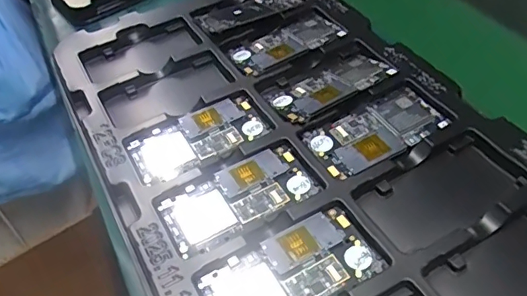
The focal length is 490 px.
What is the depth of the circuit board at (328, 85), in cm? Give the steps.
Opposite edges: (281, 115), (382, 61)
True span ~ 11.6 cm
Span in the image = sqrt((382 - 281)**2 + (115 - 61)**2) = 115 px
Depth = focal length * true span / span in the image = 490 * 11.6 / 115 = 49.4 cm
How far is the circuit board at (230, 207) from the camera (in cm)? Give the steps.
Opposite edges: (169, 232), (303, 160)
True span ~ 12.9 cm
Span in the image = sqrt((303 - 169)**2 + (232 - 160)**2) = 152 px
Depth = focal length * true span / span in the image = 490 * 12.9 / 152 = 41.6 cm
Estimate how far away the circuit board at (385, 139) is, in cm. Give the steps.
Opposite edges: (321, 160), (432, 106)
True span ~ 11.4 cm
Span in the image = sqrt((432 - 321)**2 + (160 - 106)**2) = 123 px
Depth = focal length * true span / span in the image = 490 * 11.4 / 123 = 45.4 cm
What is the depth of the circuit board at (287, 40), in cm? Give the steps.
Opposite edges: (237, 66), (333, 22)
True span ~ 11.8 cm
Span in the image = sqrt((333 - 237)**2 + (66 - 22)**2) = 106 px
Depth = focal length * true span / span in the image = 490 * 11.8 / 106 = 54.5 cm
